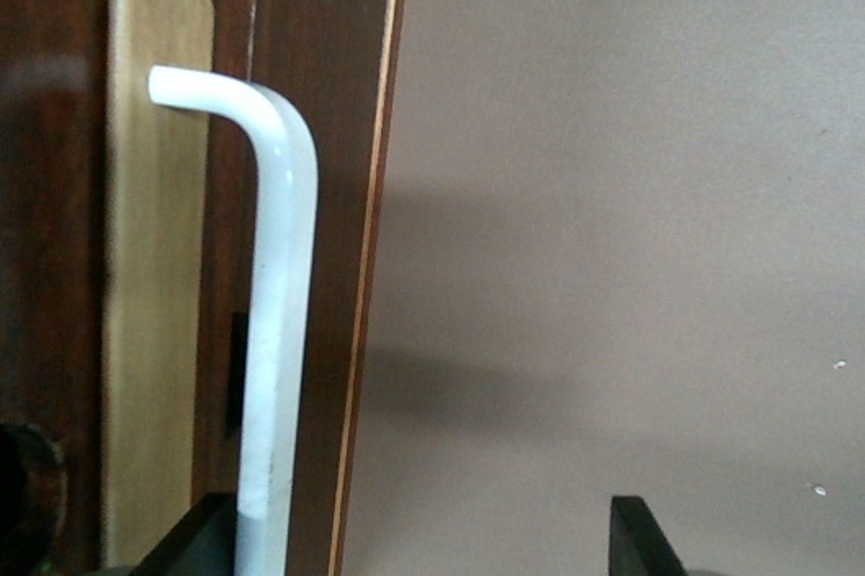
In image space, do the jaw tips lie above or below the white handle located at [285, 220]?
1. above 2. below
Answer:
2
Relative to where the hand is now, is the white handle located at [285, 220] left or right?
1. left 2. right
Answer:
1
